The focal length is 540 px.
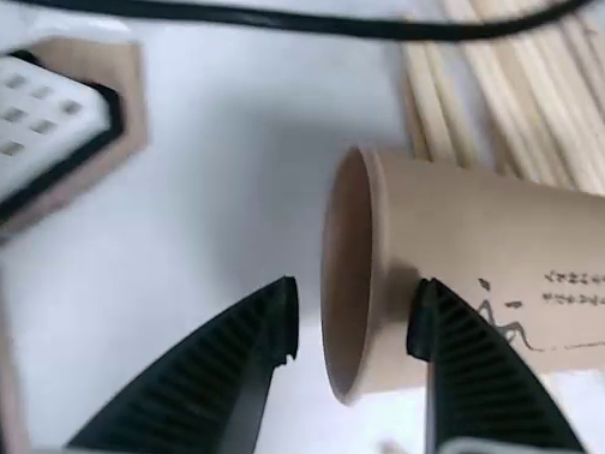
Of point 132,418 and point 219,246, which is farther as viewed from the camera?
point 219,246

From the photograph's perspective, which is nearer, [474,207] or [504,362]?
[504,362]

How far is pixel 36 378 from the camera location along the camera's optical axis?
0.584 feet

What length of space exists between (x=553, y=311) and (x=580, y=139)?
3.21 inches

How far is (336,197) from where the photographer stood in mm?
184

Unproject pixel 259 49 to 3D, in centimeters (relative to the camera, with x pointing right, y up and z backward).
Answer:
(-1.5, 6.2, -19.1)

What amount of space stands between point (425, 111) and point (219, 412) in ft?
0.461

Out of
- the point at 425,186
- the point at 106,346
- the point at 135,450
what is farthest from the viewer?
the point at 106,346

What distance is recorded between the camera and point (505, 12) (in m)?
0.198

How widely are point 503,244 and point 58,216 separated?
13.9cm

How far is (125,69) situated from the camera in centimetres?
18.5

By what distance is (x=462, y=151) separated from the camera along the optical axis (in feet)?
0.645

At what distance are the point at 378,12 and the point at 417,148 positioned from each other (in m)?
0.051

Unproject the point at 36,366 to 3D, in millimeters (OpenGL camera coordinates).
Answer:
(-85, -45, -178)

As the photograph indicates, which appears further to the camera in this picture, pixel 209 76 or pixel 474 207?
pixel 209 76

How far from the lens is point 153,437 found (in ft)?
0.281

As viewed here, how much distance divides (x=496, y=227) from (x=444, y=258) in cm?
1.9

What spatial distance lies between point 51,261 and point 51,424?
0.172 feet

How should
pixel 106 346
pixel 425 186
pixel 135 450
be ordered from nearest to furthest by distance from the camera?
pixel 135 450 < pixel 425 186 < pixel 106 346

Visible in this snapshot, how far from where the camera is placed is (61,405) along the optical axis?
178 millimetres

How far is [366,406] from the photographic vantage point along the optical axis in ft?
0.618

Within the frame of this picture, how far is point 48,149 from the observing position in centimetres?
17.8

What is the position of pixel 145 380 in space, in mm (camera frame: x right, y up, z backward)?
(-28, -27, -99)
